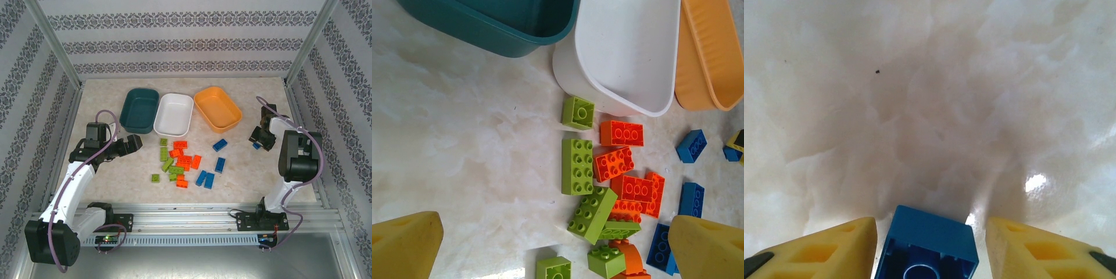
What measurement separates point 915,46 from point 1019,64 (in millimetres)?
37

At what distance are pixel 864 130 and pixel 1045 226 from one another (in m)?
0.085

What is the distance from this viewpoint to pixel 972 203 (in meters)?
0.095

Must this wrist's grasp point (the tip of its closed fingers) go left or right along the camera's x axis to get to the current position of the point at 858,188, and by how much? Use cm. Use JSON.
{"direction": "left", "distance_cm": 3.1}

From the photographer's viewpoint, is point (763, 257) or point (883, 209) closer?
point (763, 257)

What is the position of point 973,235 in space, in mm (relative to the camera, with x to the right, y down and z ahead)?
(17, 37, 90)

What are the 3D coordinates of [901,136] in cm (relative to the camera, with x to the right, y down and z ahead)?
(-1.1, -0.2, 8.9)

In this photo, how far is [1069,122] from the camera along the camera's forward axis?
0.275ft

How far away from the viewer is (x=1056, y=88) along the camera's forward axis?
81mm

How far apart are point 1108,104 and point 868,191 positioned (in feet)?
0.320

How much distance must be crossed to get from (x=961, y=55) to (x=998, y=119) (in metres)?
0.027

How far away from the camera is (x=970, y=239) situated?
87 mm

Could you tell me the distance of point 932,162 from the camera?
0.091m

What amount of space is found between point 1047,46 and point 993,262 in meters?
0.080

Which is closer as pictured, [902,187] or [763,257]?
[763,257]

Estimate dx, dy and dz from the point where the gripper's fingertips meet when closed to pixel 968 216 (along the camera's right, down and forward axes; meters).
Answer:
(0.016, -0.004, 0.003)

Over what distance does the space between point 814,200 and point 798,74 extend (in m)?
0.052

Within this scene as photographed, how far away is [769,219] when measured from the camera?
10.2cm

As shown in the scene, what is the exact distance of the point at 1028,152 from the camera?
8.8 cm

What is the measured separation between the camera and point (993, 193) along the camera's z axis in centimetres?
9.3

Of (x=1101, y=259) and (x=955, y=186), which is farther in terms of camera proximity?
(x=955, y=186)

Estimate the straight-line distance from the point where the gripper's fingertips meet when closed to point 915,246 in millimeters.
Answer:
14

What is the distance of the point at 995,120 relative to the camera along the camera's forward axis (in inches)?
3.35

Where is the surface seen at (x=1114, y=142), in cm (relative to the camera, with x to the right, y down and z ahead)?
(6.9, 0.0, 8.5)
